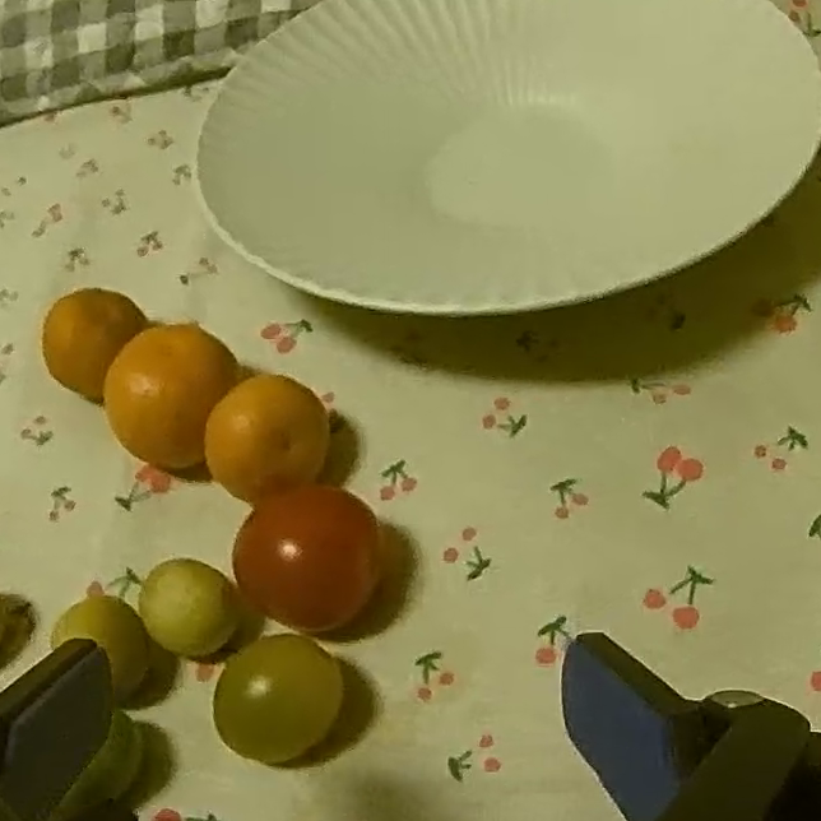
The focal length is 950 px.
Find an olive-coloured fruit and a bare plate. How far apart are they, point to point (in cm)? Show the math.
Olive-coloured fruit: pixel (281, 699), depth ≈ 21.1 cm
Bare plate: pixel (339, 154), depth ≈ 33.4 cm
Offset across the image ≈ 16.1 cm
Depth offset = 33.4 − 21.1 = 12.3 cm
Straight-line distance = √(offset across the image² + depth offset²) = √(16.1² + 12.3²) = 20.3 cm
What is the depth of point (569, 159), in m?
0.32
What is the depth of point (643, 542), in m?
0.23
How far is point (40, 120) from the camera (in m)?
0.44
